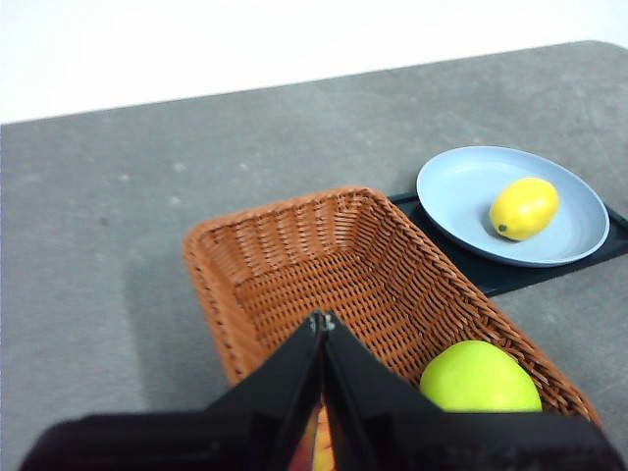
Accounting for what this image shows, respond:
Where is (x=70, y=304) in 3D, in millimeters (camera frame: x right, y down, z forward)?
(-220, 60, 392)

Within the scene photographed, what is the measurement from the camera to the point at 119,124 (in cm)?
63.7

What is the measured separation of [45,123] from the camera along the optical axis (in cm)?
63.1

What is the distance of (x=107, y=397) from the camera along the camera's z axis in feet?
1.079

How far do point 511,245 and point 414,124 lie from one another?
280mm

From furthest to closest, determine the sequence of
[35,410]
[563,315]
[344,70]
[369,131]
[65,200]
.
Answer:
[344,70] → [369,131] → [65,200] → [563,315] → [35,410]

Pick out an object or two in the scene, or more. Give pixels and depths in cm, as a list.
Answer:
- plate (461, 186): 54.0 cm
- basket (324, 265): 42.6 cm

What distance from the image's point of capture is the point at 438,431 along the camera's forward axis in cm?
5.4

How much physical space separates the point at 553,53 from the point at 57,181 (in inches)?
36.66

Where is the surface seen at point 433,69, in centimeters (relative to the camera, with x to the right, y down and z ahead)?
(20.7, -31.0, 82.9)

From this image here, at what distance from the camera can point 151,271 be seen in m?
0.427

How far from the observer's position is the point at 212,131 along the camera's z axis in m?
0.634

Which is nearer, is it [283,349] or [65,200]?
[283,349]

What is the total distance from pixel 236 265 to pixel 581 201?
0.386 meters

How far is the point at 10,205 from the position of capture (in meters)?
0.493

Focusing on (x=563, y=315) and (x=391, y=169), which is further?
(x=391, y=169)

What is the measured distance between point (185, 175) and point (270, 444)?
523 millimetres

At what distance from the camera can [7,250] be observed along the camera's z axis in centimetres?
44.0
